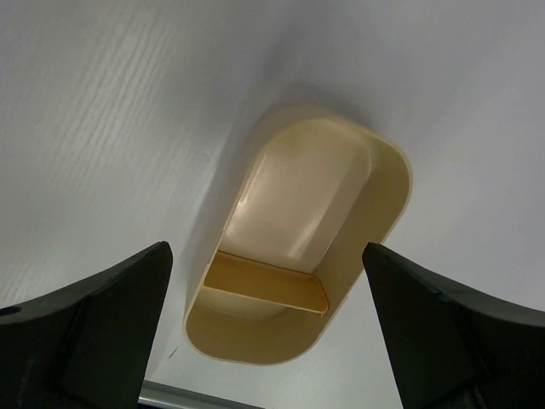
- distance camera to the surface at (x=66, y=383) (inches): 2.9
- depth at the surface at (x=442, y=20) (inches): 7.6
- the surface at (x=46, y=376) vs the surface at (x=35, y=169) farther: surface at (x=35, y=169)
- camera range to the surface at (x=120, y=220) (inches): 8.6
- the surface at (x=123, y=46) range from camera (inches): 6.8
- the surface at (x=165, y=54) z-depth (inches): 7.0
